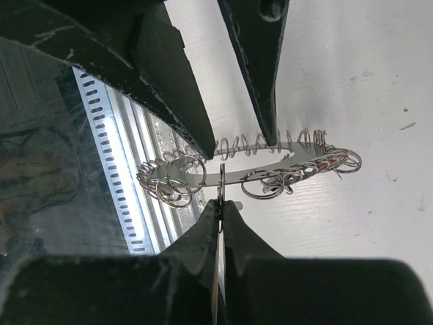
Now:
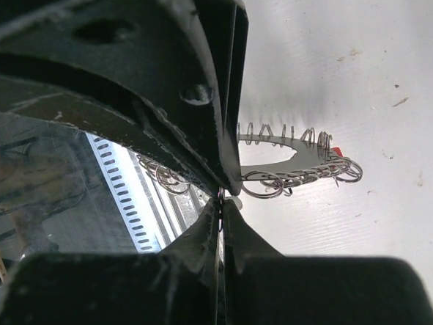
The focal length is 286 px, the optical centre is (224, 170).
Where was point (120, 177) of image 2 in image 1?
[118, 175]
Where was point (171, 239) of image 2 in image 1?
[166, 242]
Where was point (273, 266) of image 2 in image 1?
on the gripper
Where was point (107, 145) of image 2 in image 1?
[109, 141]
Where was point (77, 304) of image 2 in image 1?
on the gripper
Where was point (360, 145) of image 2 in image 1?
[364, 165]
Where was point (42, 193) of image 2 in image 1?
[38, 183]
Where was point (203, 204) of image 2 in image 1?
[202, 209]
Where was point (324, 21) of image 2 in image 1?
[340, 41]
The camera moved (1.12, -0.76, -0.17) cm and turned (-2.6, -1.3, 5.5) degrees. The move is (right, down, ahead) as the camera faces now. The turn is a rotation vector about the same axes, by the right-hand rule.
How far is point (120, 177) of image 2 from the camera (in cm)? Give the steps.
Match in image 1: (118, 175)
Lens distortion: small
With the camera's turn undone = (118, 175) rotated by (2.6, 1.3, -5.5) degrees = (126, 172)
Parallax in x = 126 - 120 = 6 px, too small to triangulate
Depth ≈ 37.8 cm
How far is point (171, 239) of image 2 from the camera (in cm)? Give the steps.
Match in image 1: (166, 242)
Lens distortion: small
With the camera's turn undone = (166, 242) rotated by (2.6, 1.3, -5.5) degrees = (180, 233)
Parallax in x = 180 - 171 = 9 px, too small to triangulate
Depth ≈ 38.9 cm
